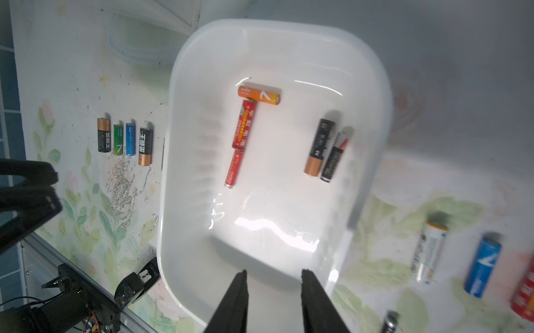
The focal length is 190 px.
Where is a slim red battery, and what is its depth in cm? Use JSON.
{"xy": [247, 112], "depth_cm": 18.7}
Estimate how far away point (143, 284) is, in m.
0.278
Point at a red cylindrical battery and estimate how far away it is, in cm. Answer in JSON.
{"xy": [238, 154], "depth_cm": 20.2}
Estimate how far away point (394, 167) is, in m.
0.161
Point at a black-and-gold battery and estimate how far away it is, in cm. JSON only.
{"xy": [145, 132], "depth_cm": 26.2}
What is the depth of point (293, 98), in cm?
18.4
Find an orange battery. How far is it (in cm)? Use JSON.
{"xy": [258, 95], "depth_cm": 18.3}
